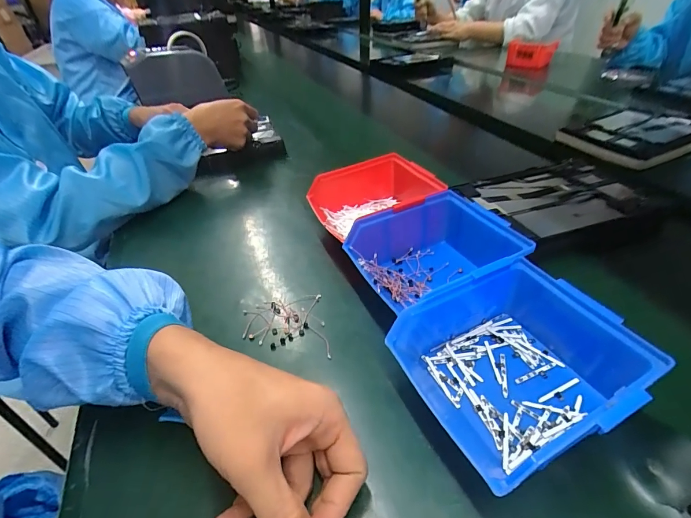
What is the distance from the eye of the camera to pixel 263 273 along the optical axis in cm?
40.5

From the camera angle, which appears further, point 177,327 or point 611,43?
point 611,43

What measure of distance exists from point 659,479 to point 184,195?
0.636 metres

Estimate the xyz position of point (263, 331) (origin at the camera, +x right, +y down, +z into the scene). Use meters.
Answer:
(-0.078, 0.070, 0.339)

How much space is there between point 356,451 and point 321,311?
15.8 cm

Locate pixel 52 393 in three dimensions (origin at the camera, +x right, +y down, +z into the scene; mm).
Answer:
(-208, 96, 251)

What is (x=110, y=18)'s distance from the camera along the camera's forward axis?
4.732 feet

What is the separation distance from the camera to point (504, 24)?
117.6 cm

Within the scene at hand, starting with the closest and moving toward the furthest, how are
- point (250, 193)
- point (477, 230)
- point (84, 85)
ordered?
1. point (477, 230)
2. point (250, 193)
3. point (84, 85)

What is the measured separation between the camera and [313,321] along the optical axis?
1.115 feet

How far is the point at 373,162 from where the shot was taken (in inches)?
18.05

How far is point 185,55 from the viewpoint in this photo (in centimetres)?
88.4

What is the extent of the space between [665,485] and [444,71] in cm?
125.3

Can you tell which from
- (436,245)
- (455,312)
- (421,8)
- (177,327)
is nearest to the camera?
(177,327)

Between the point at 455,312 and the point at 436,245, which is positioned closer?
the point at 455,312

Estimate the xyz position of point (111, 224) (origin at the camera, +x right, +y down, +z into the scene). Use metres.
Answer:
(-0.310, -0.046, 0.469)

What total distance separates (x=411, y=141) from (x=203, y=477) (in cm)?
81.0

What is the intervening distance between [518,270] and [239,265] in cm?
30.0

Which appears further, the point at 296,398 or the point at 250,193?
the point at 250,193

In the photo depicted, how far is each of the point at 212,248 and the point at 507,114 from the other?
1152 mm

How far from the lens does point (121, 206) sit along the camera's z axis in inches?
18.35

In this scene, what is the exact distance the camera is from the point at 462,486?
0.227 m

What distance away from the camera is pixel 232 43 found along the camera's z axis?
48.26 inches
